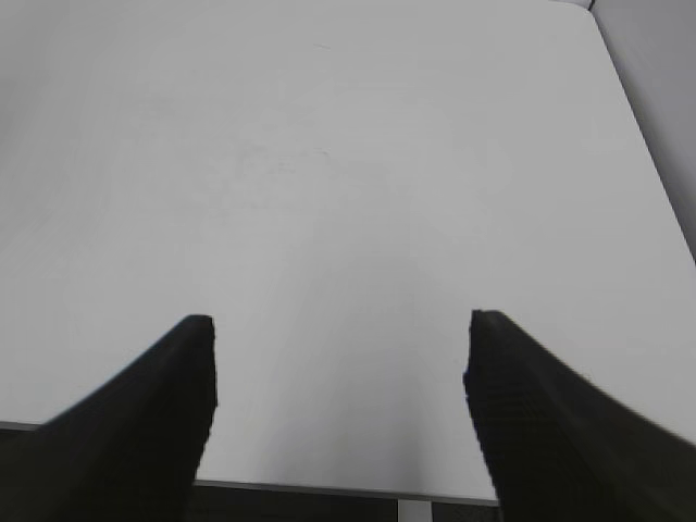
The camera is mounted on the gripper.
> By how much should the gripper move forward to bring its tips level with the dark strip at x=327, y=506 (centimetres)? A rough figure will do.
13 cm
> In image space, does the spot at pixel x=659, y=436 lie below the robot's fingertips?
yes
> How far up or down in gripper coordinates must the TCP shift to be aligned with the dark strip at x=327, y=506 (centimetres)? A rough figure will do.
down 21 cm
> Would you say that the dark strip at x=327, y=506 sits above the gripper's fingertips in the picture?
no
